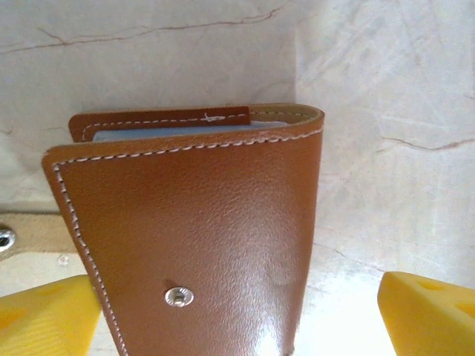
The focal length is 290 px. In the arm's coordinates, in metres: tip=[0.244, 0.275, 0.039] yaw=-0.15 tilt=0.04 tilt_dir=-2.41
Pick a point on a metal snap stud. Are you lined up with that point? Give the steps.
Metal snap stud: at (178, 297)
Spot straight below the gripper: (238, 288)
Offset right in the picture ≈ -0.018 m
Offset up in the picture ≈ 0.001 m
Picture right, in the arm's axes = (cos(yaw), sin(yaw)) = (cos(-0.15), sin(-0.15)) = (0.989, -0.149)
Picture up, in the arm's axes = (-sin(yaw), cos(yaw)) = (0.149, 0.989)
Move = offset right * picture right + offset up * picture up = -0.018 * (0.989, -0.149) + 0.001 * (0.149, 0.989) = (-0.018, 0.004) m
Goal = tip + move = (0.244, 0.275) + (-0.018, 0.004) = (0.226, 0.279) m
Distance to move = sqrt((-0.018)^2 + 0.004^2) = 0.018 m
Lined up (within 0.02 m)? 0.018 < 0.02, so yes
